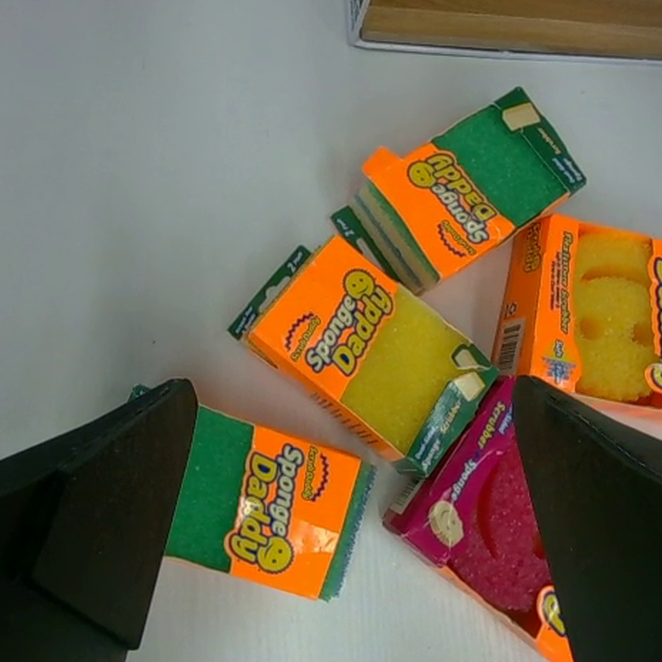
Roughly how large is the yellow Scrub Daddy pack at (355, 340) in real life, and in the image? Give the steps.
True size ≈ 13.9 cm
Opposite edges: (274, 274), (462, 427)
Size in pixels = √((462 − 274)² + (427 − 274)²) = 242 px
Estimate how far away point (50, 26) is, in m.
0.335
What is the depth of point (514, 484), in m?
0.295
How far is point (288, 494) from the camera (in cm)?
26.4
